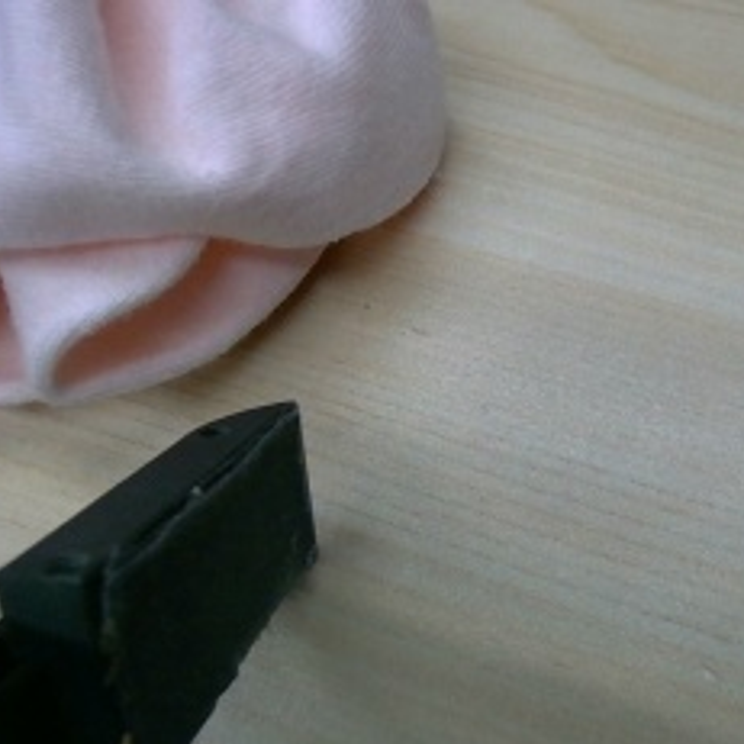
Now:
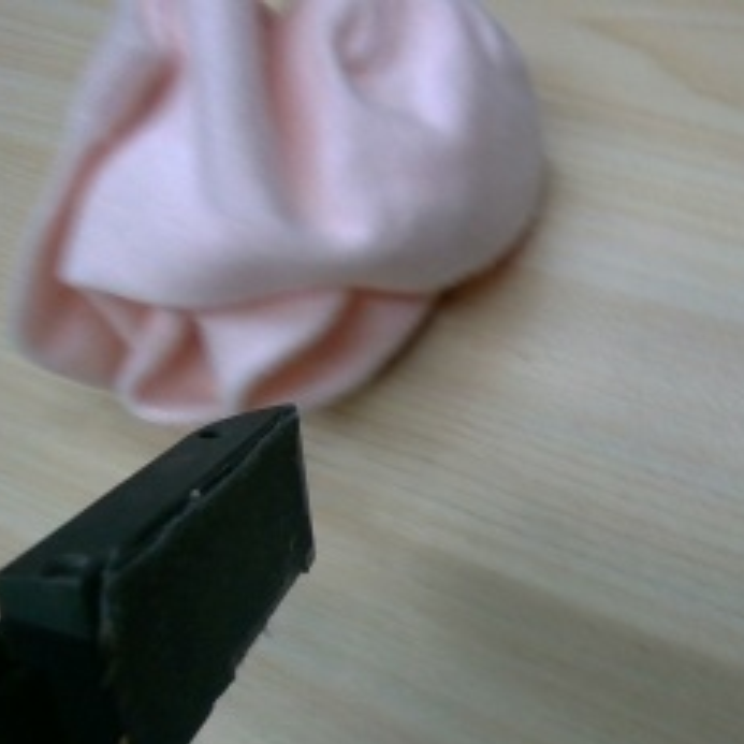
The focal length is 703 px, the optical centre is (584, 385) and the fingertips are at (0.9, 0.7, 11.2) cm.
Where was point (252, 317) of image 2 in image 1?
[73, 266]
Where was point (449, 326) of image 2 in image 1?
[329, 296]
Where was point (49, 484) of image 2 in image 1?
out of view
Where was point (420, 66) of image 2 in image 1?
out of view
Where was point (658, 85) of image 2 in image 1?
[574, 51]
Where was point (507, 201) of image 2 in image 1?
[403, 150]
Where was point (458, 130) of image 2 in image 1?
[347, 58]
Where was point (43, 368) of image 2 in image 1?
out of view
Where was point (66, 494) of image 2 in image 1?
out of view
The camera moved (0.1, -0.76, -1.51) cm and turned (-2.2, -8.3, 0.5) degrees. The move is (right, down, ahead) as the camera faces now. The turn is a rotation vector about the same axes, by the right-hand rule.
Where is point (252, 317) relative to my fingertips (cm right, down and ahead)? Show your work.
Match in image 1: (73, 266)
Lens distortion: small
Without the rotation = (73, 266) rotated by (2.2, 8.3, -0.5) degrees = (211, 253)
Parallax in y = 253 − 317 = -64 px
Pixels from centre = 253 − 385 = -132 px
Depth = (focal length × move down − pixels from centre × move ahead) / parallax = (703 × (-0.76) − (-132) × (-1.51)) / (-64) = (-534.28 − 199.32) / (-64) = -733.6 / (-64) = 11.5 cm
Right of the camera = (x − centre x) × depth / focal length = (252 − 584) × 11.5 / 703 = -5.4 cm
Down from the camera = (y − centre y) × depth / focal length = (317 − 385) × 11.5 / 703 = -1.1 cm
From the fingertips = (right, down, depth) − fingertips = (-5.4, -1.1, 11.5) − (0.9, 0.7, 11.2) = (-6.3, -1.8, 0.3) cm
Between the fingers? no
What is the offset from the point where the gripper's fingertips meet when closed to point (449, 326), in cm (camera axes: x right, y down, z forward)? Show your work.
Match in image 1: (329, 296)
Lens distortion: small
Without the rotation = (329, 296) rotated by (2.2, 8.3, -0.5) degrees = (437, 274)
Parallax in y = 274 − 326 = -52 px
Pixels from centre = 274 − 385 = -111 px
Depth = (focal length × move down − pixels from centre × move ahead) / parallax = (703 × (-0.76) − (-111) × (-1.51)) / (-52) = (-534.28 − 167.61) / (-52) = -701.89 / (-52) = 13.5 cm
Right of the camera = (x − centre x) × depth / focal length = (449 − 584) × 13.5 / 703 = -2.6 cm
Down from the camera = (y − centre y) × depth / focal length = (326 − 385) × 13.5 / 703 = -1.1 cm
From the fingertips = (right, down, depth) − fingertips = (-2.6, -1.1, 13.5) − (0.9, 0.7, 11.2) = (-3.5, -1.8, 2.3) cm
Between the fingers? no
